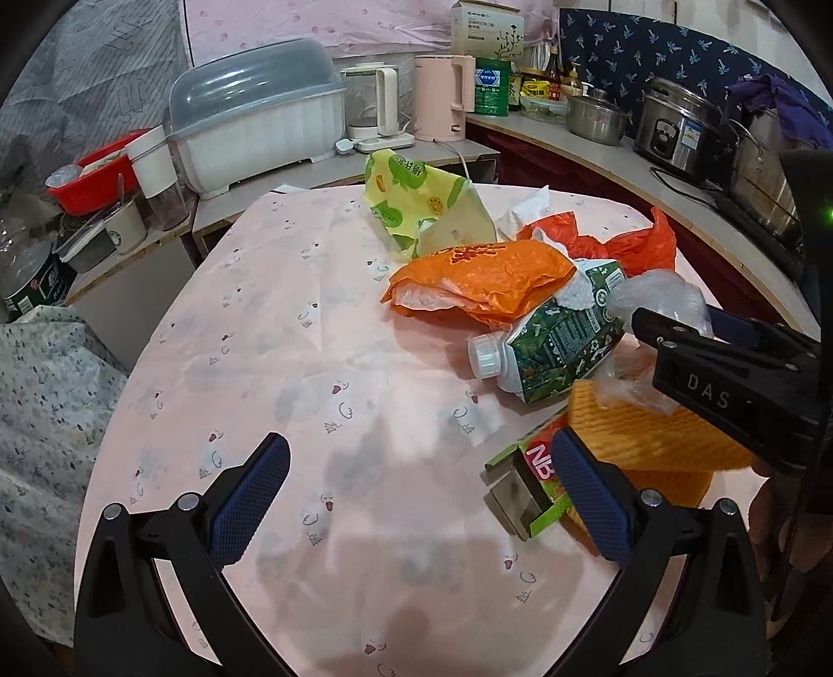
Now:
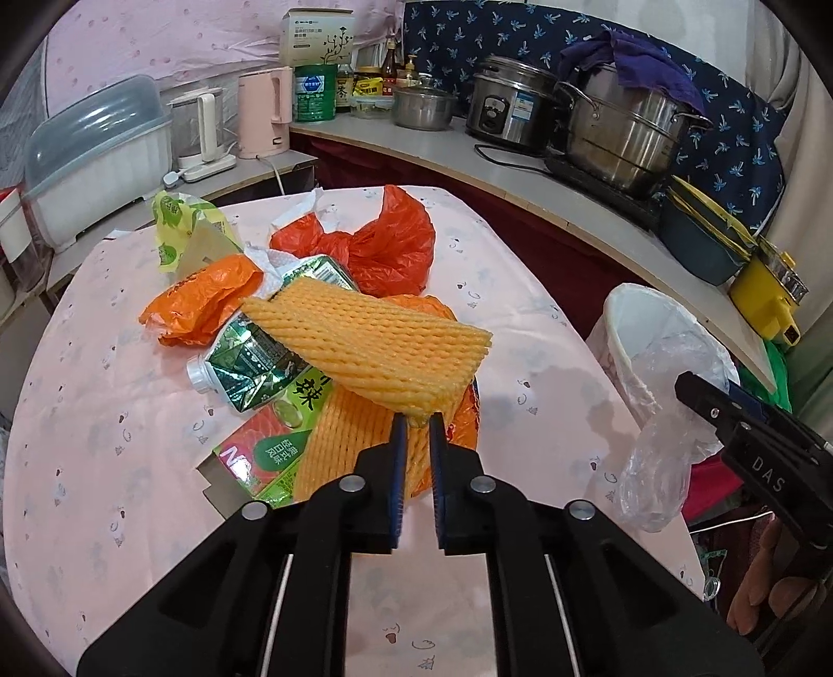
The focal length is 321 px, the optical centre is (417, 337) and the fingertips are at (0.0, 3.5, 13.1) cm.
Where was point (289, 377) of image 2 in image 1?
[578, 375]
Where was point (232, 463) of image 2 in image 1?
[538, 463]
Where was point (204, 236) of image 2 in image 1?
[462, 207]
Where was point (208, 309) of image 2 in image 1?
[526, 292]
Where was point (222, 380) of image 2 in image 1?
[520, 368]
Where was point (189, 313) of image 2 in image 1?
[511, 292]
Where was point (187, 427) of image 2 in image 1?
[444, 412]
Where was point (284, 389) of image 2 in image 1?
[572, 387]
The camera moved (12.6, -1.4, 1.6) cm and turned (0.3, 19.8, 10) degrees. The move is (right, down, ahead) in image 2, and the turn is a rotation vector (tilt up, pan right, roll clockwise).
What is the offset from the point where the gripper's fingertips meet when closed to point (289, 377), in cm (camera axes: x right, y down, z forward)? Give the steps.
Same point in image 1: (578, 375)
Lens distortion: too large to triangulate
Depth ≈ 20.5 cm
Right of the camera ≈ -8.7 cm
Down from the camera ≈ 2.7 cm
Offset = (right, down, depth) − fingertips = (-8.7, 2.7, 20.5) − (0.0, 3.5, 13.1) = (-8.7, -0.8, 7.4) cm
If I closed now, would that point be between the fingertips? no
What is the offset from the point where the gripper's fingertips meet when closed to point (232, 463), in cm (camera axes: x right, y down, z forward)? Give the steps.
Same point in image 1: (538, 463)
Lens distortion: too large to triangulate
Depth ≈ 15.5 cm
Right of the camera ≈ -10.9 cm
Down from the camera ≈ 7.4 cm
Offset = (right, down, depth) − fingertips = (-10.9, 7.4, 15.5) − (0.0, 3.5, 13.1) = (-10.9, 3.9, 2.4) cm
If I closed now, would that point be between the fingertips? no
